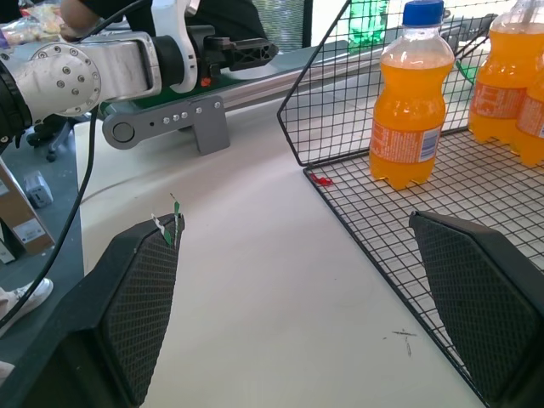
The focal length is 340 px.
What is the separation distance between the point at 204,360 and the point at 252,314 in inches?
1.71

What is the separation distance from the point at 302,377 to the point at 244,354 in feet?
0.127

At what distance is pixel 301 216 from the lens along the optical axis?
12.30 inches

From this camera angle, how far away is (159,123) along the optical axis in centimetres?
37.9

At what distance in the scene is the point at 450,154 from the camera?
36.7cm

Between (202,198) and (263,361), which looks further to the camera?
(202,198)

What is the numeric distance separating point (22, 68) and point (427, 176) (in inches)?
14.26

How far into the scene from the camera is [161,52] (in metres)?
0.321

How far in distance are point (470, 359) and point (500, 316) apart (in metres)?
0.016

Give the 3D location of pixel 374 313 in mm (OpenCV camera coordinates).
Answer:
(71, 73, 223)

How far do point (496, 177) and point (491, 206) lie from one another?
5.1 centimetres

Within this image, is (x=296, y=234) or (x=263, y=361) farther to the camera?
(x=296, y=234)

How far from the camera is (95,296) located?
0.197 ft

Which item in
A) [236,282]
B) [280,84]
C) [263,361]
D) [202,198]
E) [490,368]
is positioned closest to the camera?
[490,368]

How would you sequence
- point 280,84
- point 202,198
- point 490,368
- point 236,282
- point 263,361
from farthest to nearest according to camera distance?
point 280,84 > point 202,198 > point 236,282 > point 263,361 > point 490,368

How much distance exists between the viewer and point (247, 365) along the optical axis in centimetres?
20.5

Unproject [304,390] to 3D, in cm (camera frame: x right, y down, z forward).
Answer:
(2.1, 10.6, 19.0)

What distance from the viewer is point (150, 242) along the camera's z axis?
0.076m

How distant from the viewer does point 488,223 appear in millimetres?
275

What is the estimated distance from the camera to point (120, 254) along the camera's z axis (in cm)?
7.0

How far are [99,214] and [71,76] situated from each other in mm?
139

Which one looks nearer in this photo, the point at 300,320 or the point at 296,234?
the point at 300,320

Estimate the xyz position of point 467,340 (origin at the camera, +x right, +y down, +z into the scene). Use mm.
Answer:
(45, 31, 75)
